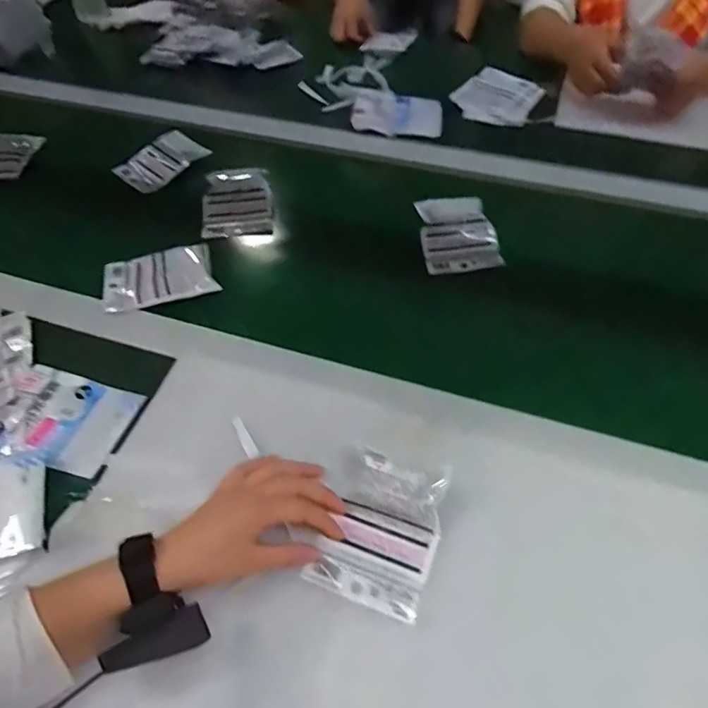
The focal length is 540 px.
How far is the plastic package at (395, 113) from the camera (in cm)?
89.6
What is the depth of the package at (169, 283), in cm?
67.4
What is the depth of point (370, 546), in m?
0.426
